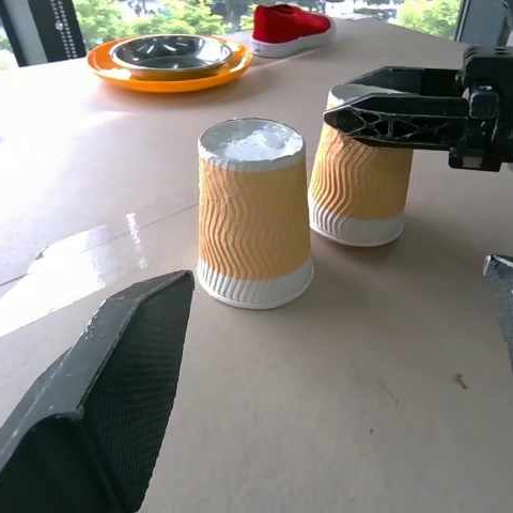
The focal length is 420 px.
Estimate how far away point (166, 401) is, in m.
0.08
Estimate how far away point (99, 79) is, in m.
0.55
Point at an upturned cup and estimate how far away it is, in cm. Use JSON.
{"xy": [254, 214], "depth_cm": 22.0}
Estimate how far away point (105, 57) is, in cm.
54.1
